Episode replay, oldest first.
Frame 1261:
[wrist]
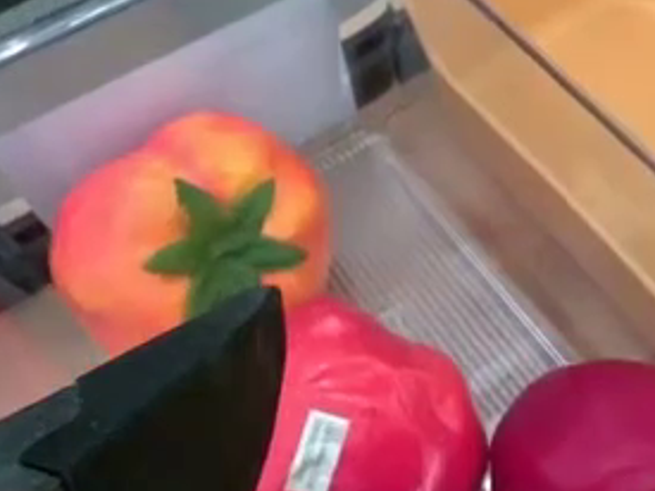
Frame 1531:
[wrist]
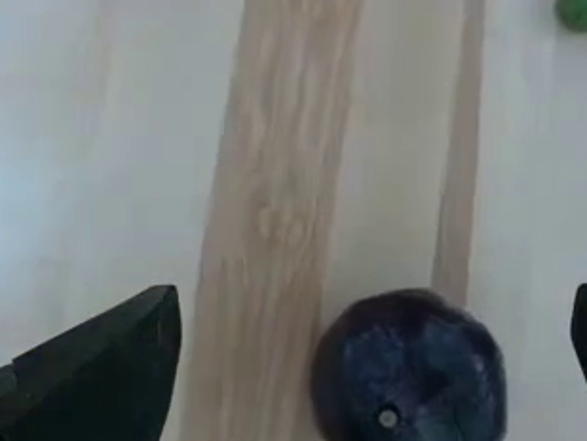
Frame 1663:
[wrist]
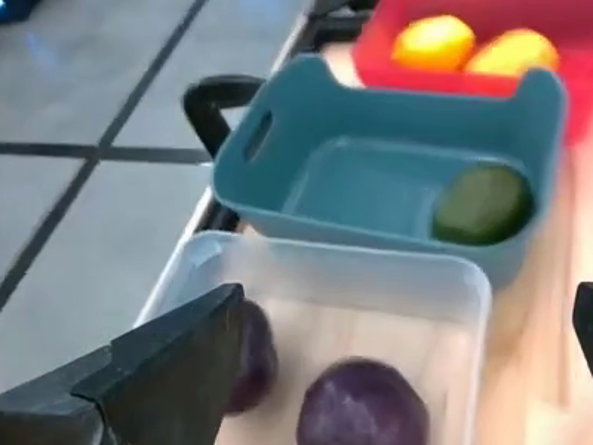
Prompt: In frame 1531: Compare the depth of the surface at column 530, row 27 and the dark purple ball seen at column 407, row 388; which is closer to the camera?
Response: The dark purple ball seen at column 407, row 388

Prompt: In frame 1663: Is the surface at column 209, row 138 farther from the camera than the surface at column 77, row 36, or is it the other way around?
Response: The surface at column 77, row 36

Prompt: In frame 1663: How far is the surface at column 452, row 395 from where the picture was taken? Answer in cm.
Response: About 26.4 centimetres

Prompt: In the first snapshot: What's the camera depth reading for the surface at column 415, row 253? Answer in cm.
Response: About 28.3 centimetres

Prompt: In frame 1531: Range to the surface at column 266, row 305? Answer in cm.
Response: About 23.0 centimetres

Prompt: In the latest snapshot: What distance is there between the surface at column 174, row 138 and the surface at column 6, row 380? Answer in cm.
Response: About 93.8 centimetres

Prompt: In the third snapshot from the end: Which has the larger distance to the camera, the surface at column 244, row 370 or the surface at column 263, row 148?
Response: The surface at column 263, row 148

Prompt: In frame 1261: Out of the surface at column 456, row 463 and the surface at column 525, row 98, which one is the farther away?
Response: The surface at column 525, row 98

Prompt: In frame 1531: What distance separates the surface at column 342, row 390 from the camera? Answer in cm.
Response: About 19.6 centimetres

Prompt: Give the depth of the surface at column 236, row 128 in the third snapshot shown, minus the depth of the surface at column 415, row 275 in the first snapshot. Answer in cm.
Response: 5.5 centimetres

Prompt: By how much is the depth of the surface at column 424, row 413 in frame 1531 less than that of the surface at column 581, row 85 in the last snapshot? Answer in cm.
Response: 11.0 centimetres

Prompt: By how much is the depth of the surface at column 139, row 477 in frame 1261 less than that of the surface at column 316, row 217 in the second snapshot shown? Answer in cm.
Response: 16.1 centimetres

